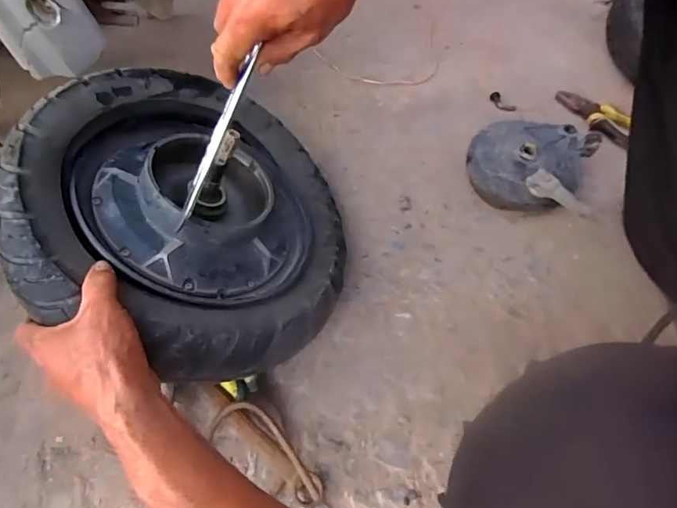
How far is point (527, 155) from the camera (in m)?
0.641
